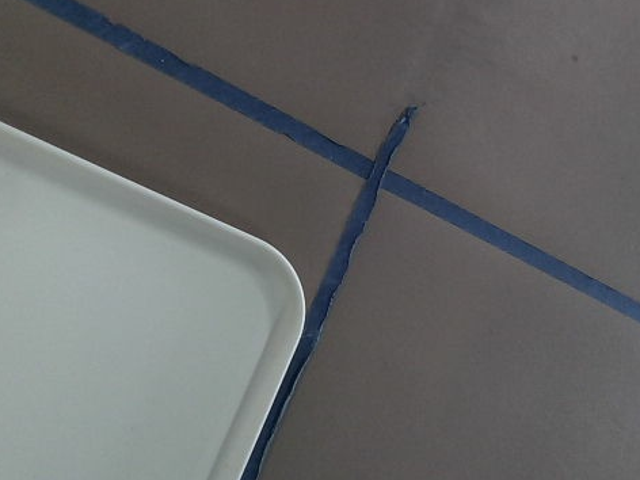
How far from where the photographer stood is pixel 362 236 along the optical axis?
0.996ft

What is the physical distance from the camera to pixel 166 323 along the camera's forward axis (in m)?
0.275

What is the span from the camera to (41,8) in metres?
0.267

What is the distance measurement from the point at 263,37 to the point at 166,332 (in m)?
0.139

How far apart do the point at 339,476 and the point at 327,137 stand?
16.2 cm

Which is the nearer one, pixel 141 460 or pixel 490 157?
pixel 141 460

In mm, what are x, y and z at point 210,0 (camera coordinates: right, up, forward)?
(-48, 106, 286)

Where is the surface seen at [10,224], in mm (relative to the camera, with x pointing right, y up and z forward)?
(-123, 6, 260)

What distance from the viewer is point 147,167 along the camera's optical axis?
277mm

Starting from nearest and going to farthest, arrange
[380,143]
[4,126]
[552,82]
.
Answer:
1. [4,126]
2. [380,143]
3. [552,82]

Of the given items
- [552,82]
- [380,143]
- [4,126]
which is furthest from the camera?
[552,82]

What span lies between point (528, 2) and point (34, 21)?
23.8 centimetres

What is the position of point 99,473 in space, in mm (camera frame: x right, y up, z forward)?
(-92, -98, 267)

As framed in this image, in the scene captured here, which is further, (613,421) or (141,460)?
(613,421)

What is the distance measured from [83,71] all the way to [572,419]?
0.298m

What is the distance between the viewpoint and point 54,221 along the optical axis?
26.4cm

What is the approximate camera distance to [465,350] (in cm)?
31.9

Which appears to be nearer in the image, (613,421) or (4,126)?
(4,126)

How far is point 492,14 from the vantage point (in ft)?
1.069

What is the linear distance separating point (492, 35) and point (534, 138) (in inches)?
2.28

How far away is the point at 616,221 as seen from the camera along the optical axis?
34.6cm

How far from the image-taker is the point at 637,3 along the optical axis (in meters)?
0.353
